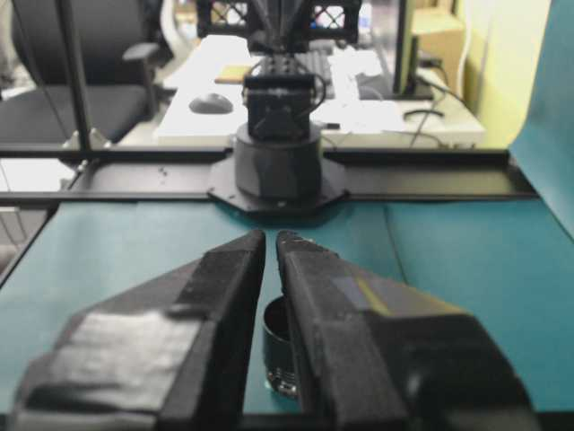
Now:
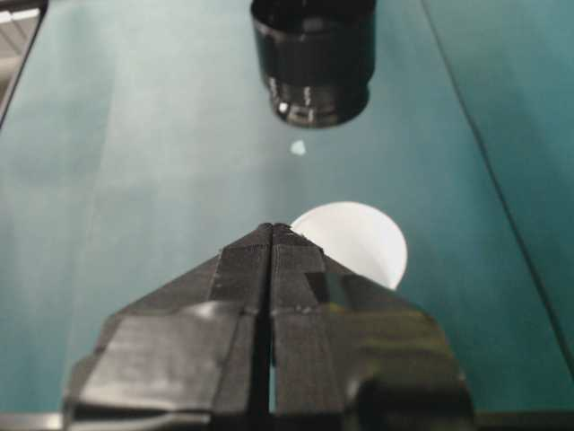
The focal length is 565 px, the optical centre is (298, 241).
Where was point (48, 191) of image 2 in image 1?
[11, 388]
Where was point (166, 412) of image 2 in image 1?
on the gripper
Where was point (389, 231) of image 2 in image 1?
out of view
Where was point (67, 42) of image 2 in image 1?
[67, 245]
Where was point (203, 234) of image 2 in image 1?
out of view
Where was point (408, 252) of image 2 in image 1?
out of view
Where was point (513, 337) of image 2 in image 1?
out of view
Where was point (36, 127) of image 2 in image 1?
[16, 321]
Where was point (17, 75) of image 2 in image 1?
[11, 268]
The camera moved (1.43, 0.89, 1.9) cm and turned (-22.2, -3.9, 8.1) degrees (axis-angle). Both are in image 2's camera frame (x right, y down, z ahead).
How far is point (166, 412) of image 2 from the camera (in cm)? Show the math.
In image 1: it moves with the camera, so can't triangulate
Estimated depth ≈ 5.3 cm
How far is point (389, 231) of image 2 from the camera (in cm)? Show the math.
In image 1: out of view, so can't triangulate
Estimated depth ≈ 34.0 cm
